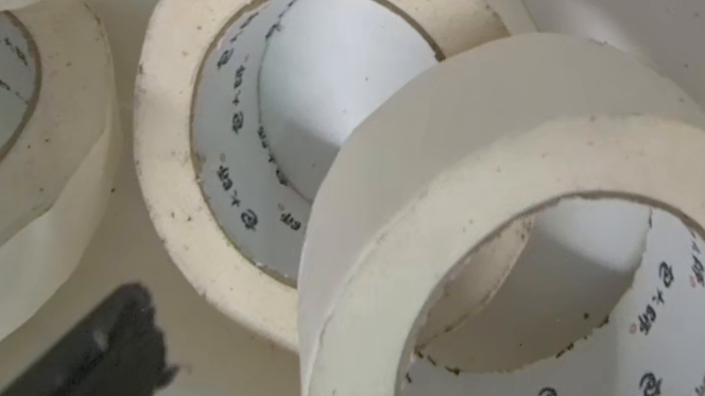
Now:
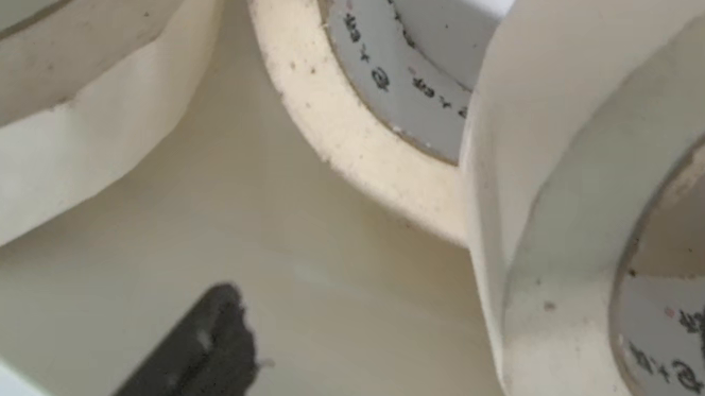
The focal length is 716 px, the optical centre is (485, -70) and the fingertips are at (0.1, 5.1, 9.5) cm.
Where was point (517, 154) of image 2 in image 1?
[315, 294]
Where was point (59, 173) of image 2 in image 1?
out of view
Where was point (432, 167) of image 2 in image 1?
[290, 294]
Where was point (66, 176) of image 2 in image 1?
out of view
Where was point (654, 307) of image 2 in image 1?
out of view
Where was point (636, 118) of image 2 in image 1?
[392, 265]
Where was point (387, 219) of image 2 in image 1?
[253, 340]
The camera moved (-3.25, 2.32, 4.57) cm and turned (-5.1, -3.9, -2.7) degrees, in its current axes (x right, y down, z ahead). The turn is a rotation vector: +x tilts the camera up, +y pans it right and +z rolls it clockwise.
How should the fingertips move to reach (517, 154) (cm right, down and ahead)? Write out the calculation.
In image 1: (315, 294)
Lens distortion: small
With the camera's turn undone = (315, 294) rotated by (5.1, 3.9, 2.7) degrees = (357, 206)
Parallax in x = 357 - 517 = -160 px
Pixels from centre = 357 - 485 = -128 px
Depth = (focal length · move right - pixels from centre · move ahead) / parallax = (716 · (-3.25) - (-128) · 4.57) / (-160) = (-2327 - (-584.96)) / (-160) = -1742.04 / (-160) = 10.9 cm
Right of the camera ≈ 0.5 cm
Down from the camera ≈ 3.2 cm
Offset = (right, down, depth) - fingertips = (0.5, 3.2, 10.9) - (0.1, 5.1, 9.5) = (0.4, -1.9, 1.4) cm
Between the fingers? no
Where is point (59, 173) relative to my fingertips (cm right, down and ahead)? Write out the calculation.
In image 1: out of view, so can't triangulate
Depth by eye ≈ 14.1 cm
Right of the camera ≈ -8.4 cm
Down from the camera ≈ 4.5 cm
Offset = (right, down, depth) - fingertips = (-8.4, 4.5, 14.1) - (0.1, 5.1, 9.5) = (-8.5, -0.6, 4.6) cm
Between the fingers? no
